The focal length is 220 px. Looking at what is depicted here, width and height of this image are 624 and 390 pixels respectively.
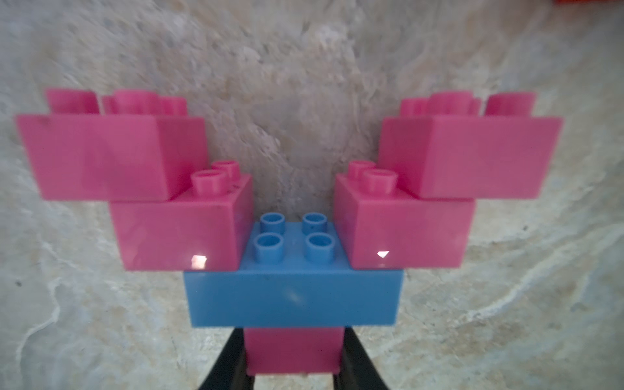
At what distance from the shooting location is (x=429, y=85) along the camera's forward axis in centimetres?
8.5

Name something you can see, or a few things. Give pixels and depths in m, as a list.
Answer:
- pink bricks [175,232]: 0.059 m
- tabletop [100,320]: 0.113 m

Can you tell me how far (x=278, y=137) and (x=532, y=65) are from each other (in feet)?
0.332

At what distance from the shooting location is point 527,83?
8.6 centimetres

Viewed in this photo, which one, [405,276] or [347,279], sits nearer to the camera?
[347,279]

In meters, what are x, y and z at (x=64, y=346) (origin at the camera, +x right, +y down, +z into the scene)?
(-0.126, 0.076, 0.118)

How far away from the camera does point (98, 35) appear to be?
0.077 m

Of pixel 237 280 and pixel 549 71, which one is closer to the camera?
pixel 237 280

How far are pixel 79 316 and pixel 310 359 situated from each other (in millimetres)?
122

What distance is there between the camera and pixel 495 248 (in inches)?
4.22

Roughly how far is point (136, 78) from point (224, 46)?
0.035m

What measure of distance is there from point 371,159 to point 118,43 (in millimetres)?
103

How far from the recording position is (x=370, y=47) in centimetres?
8.1

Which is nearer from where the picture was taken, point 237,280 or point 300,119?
point 237,280

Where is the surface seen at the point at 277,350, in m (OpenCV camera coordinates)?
(-0.007, 0.049, 0.075)

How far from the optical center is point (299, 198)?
0.097 meters

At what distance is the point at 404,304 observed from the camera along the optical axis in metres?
0.115

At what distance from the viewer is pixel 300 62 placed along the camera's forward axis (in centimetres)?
8.1
